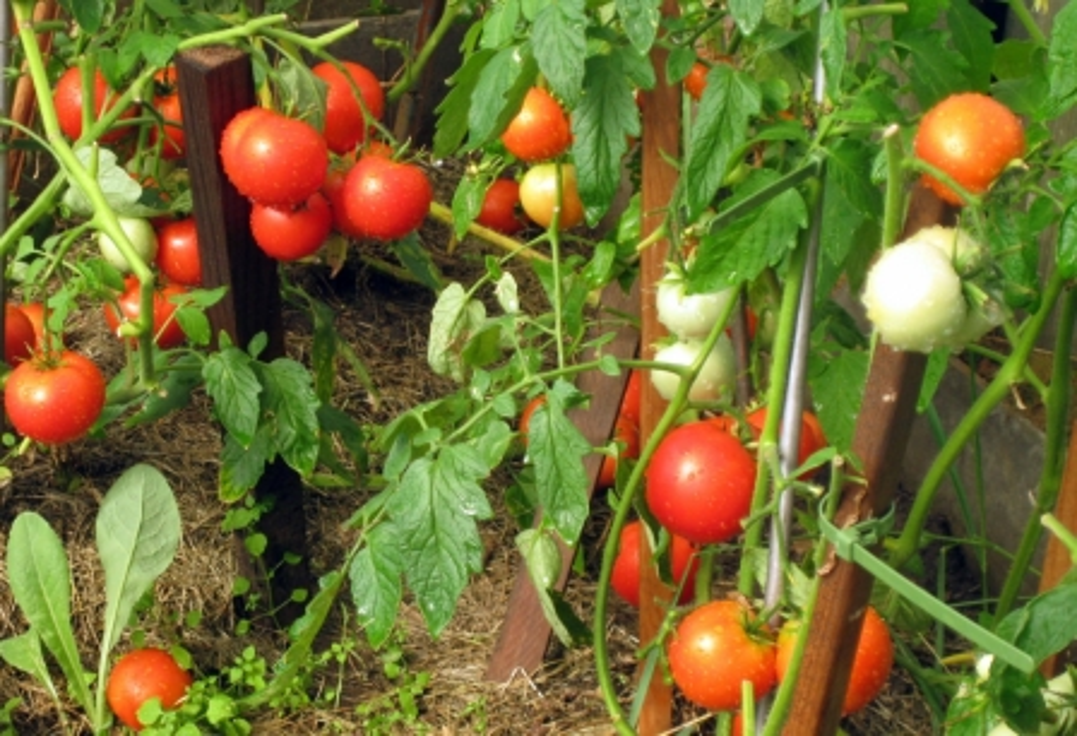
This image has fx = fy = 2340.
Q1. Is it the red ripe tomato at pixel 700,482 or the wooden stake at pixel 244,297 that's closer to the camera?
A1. red ripe tomato

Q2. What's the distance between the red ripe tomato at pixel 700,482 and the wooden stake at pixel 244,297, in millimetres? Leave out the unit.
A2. 423

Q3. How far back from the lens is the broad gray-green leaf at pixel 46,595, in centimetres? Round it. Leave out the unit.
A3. 157

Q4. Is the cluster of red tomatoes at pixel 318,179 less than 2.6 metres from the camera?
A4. yes

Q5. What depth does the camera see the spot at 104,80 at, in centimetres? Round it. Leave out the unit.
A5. 155

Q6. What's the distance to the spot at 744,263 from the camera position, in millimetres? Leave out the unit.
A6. 1208

